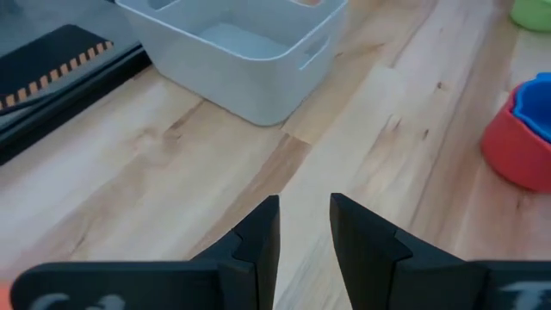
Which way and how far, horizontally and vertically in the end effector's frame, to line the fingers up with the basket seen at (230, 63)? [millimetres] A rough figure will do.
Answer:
48 millimeters to the left and 50 millimeters up
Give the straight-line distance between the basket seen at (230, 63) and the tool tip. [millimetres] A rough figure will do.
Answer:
152 millimeters
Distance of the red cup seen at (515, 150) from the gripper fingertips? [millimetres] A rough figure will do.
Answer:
198 millimeters
